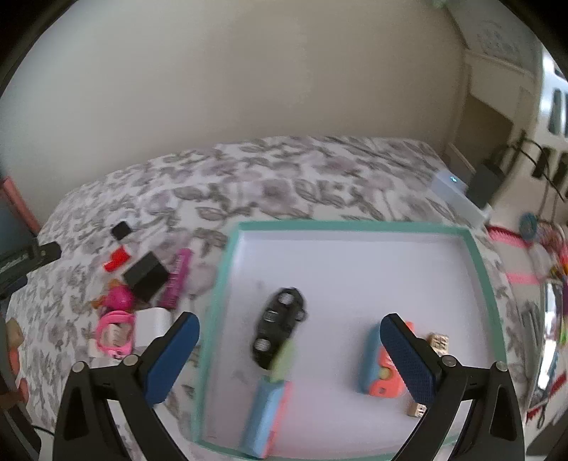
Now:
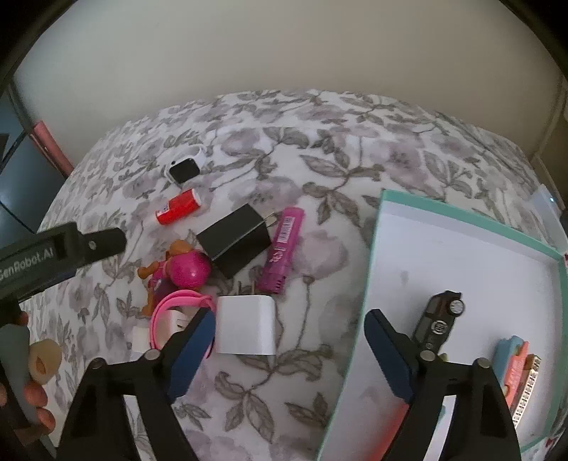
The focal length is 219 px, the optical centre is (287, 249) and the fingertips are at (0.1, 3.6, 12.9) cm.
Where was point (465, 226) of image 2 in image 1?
[326, 233]
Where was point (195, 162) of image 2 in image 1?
[127, 224]
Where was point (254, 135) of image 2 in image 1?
[166, 197]
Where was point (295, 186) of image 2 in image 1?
[189, 232]
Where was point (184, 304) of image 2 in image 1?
[119, 321]
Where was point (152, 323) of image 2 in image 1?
[99, 335]
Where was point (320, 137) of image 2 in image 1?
[211, 190]
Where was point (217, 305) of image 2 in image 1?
[135, 318]
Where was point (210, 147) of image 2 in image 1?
[138, 209]
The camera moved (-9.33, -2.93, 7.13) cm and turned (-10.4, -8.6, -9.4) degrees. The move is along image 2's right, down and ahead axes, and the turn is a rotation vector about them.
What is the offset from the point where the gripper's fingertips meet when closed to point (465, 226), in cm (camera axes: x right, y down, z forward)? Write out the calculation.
Same point in image 1: (326, 233)
Lens distortion: too large to triangulate
Depth ~ 16.0 cm
Right of the camera ~ 17.3 cm
Down from the camera ~ -2.3 cm
Offset = (right, down, depth) - fingertips = (17.3, -2.3, 16.0) - (0.1, 3.6, 12.9) = (17.2, -5.9, 3.1) cm
Between the fingers? no
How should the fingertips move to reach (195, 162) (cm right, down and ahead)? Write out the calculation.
Same point in image 1: (127, 224)
Lens distortion: too large to triangulate
Depth ~ 24.2 cm
Right of the camera ~ -11.6 cm
Down from the camera ~ -10.9 cm
Offset = (right, down, depth) - fingertips = (-11.6, -10.9, 24.2) - (0.1, 3.6, 12.9) = (-11.7, -14.5, 11.3) cm
Between the fingers? no
